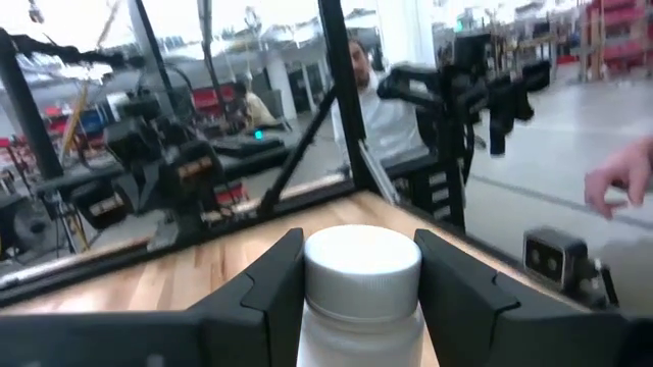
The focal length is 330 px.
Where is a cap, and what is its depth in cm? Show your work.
Position in the image: (363, 275)
Endpoints: (306, 274), (418, 274)
Size in pixels = 418 − 306 = 112 px
Physical size ≈ 3.0 cm
Depth = focal length × physical size / size in pixels = 330 × 3.0 / 112 = 8.8 cm
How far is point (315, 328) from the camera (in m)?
0.091
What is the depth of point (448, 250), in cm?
8.8
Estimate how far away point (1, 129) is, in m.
2.652
